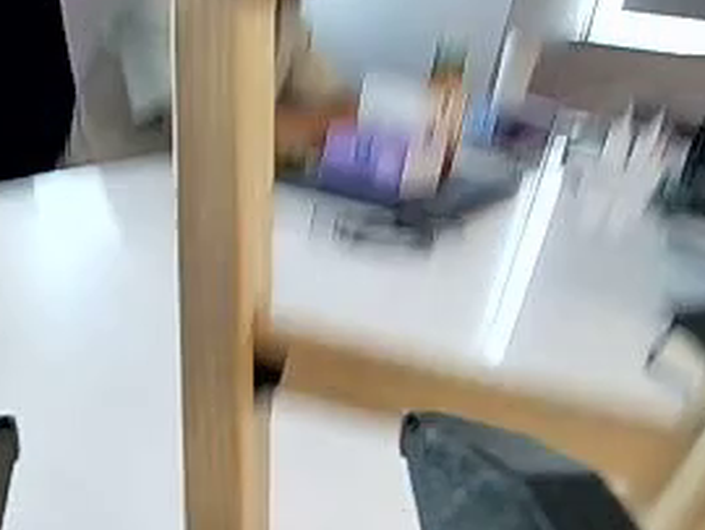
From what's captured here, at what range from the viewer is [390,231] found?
3.005 ft

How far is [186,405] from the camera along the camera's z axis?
0.682 feet

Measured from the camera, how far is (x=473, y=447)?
0.08 meters

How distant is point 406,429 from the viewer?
0.10m

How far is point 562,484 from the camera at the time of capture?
7.3cm
